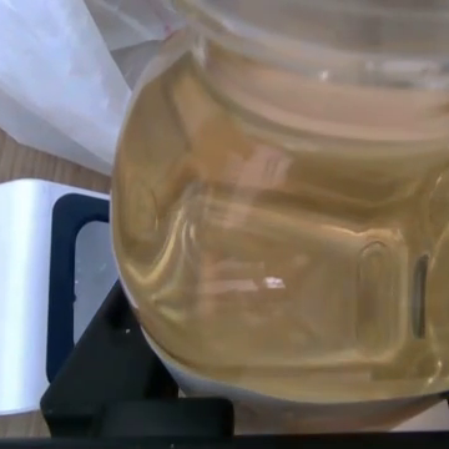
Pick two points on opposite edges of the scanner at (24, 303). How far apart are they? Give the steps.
Physical size ~ 9.8 cm
Edge pixels: (13, 415), (37, 180)
Size in pixels = sqrt((37 - 13)**2 + (415 - 180)**2) = 236 px
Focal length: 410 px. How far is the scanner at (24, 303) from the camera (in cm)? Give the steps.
Depth = focal length * physical size / size in pixels = 410 * 9.8 / 236 = 17.0 cm
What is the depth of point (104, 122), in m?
0.195
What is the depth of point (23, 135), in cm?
21.4
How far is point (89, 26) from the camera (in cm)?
17.3
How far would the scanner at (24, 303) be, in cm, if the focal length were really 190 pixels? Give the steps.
Depth = focal length * physical size / size in pixels = 190 * 9.8 / 236 = 7.9 cm
